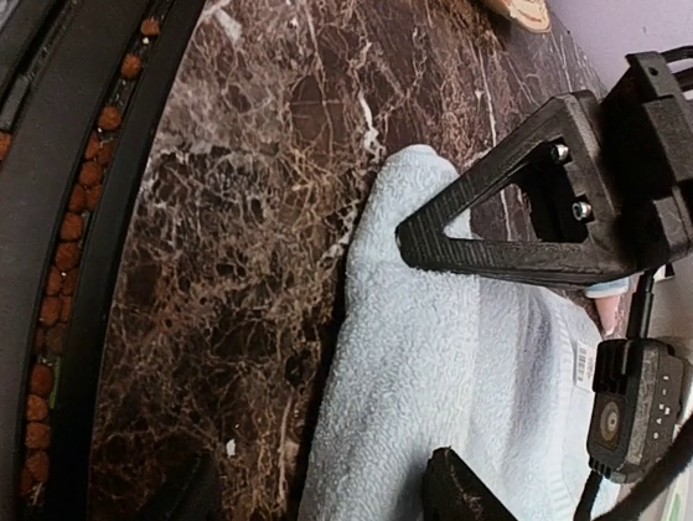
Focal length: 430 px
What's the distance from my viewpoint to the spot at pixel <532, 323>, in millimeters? 221 millimeters
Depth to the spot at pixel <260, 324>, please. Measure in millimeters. 130 millimeters
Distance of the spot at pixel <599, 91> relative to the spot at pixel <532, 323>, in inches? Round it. 21 inches
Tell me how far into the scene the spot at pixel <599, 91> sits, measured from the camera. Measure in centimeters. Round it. 55 centimeters
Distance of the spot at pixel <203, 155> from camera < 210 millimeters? Yes
